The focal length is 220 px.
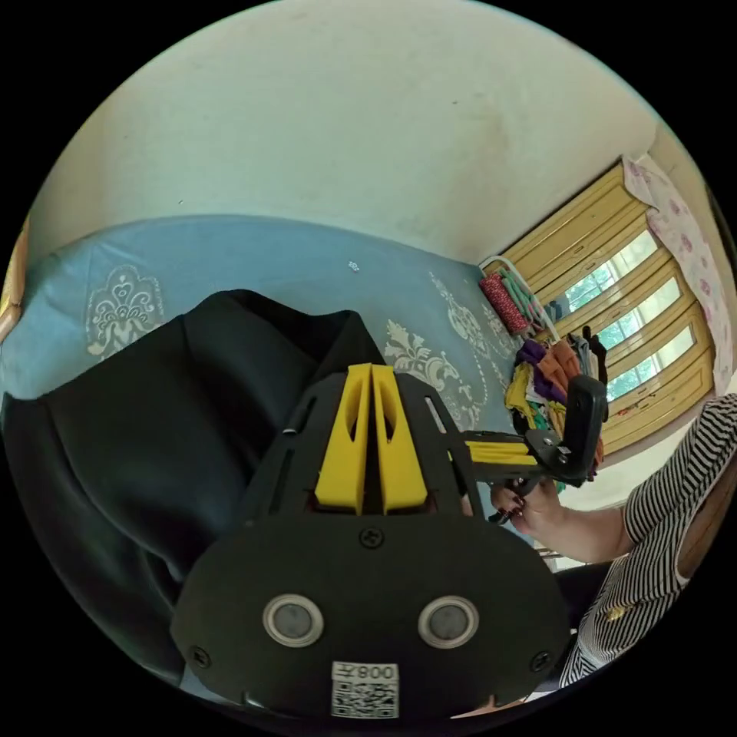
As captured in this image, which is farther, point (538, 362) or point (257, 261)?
point (538, 362)

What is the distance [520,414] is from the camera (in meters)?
0.532

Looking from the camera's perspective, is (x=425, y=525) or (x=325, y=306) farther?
(x=325, y=306)

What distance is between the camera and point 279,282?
0.980ft

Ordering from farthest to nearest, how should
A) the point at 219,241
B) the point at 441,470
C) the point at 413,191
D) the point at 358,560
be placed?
1. the point at 413,191
2. the point at 219,241
3. the point at 441,470
4. the point at 358,560

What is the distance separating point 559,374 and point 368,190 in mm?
722

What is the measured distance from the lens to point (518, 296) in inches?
37.12

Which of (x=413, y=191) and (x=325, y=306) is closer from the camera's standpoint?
(x=325, y=306)

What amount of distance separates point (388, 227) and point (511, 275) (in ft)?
2.736

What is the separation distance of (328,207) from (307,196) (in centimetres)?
6.9

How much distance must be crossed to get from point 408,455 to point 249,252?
1.245ft

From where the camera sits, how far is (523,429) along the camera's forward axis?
53.1 cm

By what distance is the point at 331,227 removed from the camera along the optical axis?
0.467m

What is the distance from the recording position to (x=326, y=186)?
35.7 cm

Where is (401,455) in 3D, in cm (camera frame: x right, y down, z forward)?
(1.1, 2.9, 7.4)

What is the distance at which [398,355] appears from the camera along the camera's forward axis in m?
0.388

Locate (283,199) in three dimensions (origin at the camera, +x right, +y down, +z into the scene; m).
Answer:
(-0.183, -0.367, 0.338)

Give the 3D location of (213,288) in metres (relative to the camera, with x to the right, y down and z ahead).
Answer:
(-0.212, -0.117, 0.228)

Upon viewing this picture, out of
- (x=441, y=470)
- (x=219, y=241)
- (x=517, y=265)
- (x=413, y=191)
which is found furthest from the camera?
(x=517, y=265)

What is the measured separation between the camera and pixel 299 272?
0.331m

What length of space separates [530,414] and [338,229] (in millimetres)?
724

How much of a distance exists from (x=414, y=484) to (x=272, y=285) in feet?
1.068

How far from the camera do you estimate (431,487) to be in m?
0.064
